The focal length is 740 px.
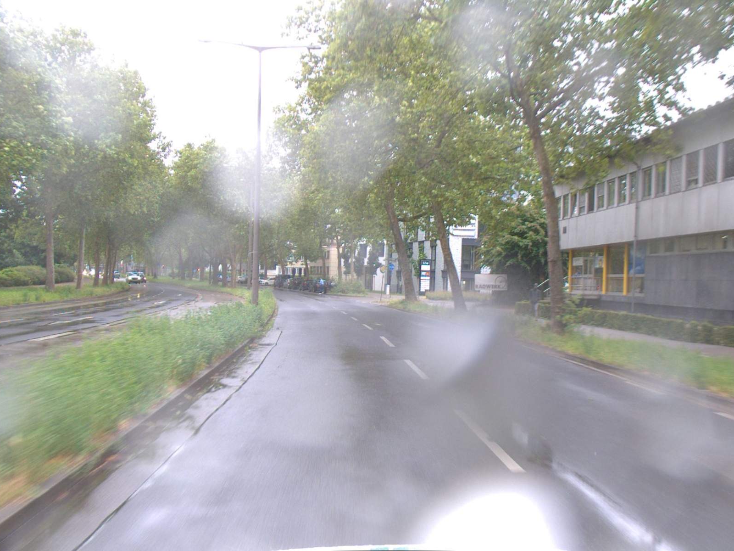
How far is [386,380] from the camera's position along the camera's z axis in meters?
12.2

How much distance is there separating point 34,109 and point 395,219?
70.3ft

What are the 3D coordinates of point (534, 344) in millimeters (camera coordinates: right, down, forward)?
(4300, 1673, 18871)

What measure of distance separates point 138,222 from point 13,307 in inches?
1448

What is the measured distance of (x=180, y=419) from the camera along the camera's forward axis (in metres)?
10.2

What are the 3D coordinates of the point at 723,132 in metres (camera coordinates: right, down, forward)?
(14.47, -5.53, 29.63)

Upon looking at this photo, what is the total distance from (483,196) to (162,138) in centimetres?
3071

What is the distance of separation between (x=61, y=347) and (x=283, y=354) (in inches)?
323

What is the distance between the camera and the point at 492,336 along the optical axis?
883 inches

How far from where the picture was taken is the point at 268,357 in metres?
15.7

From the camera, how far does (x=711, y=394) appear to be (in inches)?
406

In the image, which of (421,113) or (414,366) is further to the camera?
(421,113)

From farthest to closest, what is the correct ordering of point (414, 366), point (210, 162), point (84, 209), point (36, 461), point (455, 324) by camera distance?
1. point (210, 162)
2. point (84, 209)
3. point (455, 324)
4. point (414, 366)
5. point (36, 461)

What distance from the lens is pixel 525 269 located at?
5676 cm

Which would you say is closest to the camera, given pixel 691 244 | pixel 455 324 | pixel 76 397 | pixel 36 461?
pixel 36 461

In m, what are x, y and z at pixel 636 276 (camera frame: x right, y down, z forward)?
(13.69, 0.05, 37.21)

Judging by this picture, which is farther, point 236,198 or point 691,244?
point 236,198

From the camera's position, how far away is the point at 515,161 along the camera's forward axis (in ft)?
104

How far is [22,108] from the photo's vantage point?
3625cm

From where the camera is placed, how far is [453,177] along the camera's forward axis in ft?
103

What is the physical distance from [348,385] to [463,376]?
2.49 metres

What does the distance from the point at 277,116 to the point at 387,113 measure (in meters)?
19.9

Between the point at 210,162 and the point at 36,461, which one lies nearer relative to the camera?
the point at 36,461
